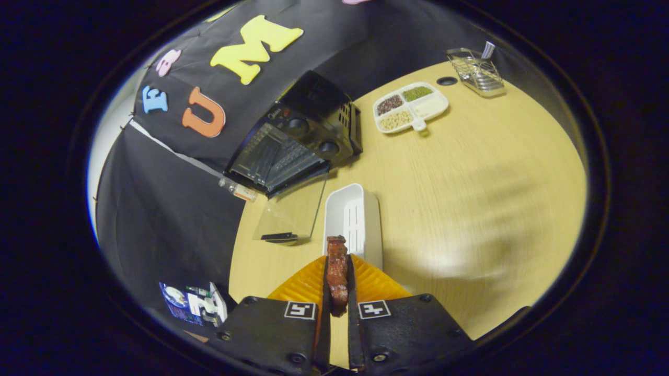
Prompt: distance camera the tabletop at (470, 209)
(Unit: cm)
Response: I'd estimate 15.3 centimetres.

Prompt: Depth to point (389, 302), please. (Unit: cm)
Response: I'd estimate 6.3 centimetres.

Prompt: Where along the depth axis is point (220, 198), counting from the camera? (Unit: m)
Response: Roughly 0.899 metres from the viewpoint.

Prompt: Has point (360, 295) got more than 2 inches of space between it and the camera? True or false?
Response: true

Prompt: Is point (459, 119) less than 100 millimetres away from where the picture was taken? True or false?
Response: false

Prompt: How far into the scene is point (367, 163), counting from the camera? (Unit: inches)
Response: Around 12.9 inches.

